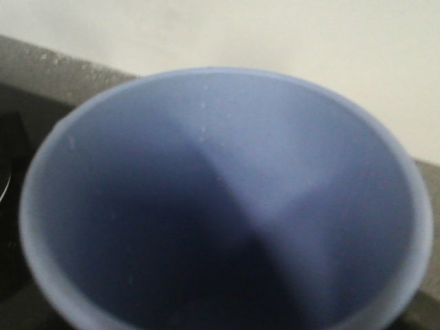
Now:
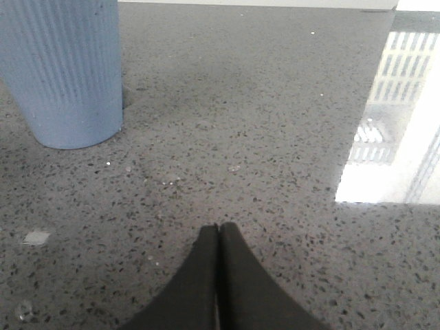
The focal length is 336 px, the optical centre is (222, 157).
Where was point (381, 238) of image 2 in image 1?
out of view
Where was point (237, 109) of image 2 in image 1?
out of view
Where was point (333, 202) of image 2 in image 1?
out of view
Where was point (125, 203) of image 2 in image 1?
out of view
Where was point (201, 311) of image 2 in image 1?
on the gripper
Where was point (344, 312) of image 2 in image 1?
out of view
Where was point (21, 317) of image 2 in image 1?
out of view
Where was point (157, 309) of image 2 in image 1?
on the gripper
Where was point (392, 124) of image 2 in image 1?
out of view
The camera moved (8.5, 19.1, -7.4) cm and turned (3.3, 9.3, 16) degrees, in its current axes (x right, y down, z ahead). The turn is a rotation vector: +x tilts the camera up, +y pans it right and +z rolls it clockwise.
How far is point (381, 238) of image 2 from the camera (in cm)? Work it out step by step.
In image 1: out of view, so can't triangulate
Depth by eye: about 16.1 cm
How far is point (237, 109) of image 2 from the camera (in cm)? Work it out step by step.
In image 1: out of view, so can't triangulate
Depth by eye: about 25.7 cm
